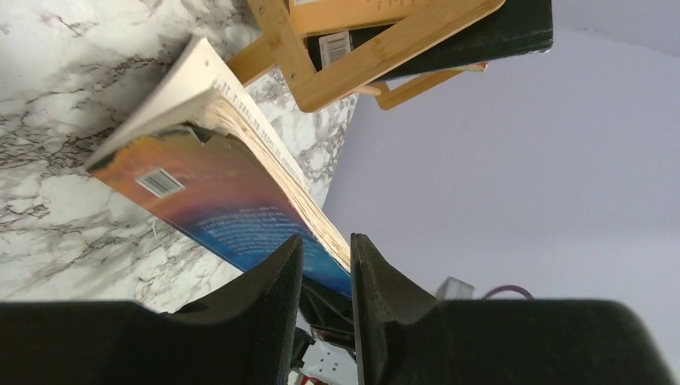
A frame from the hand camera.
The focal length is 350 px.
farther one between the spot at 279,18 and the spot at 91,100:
spot at 279,18
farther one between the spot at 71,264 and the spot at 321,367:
spot at 321,367
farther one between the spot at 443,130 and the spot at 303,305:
spot at 443,130
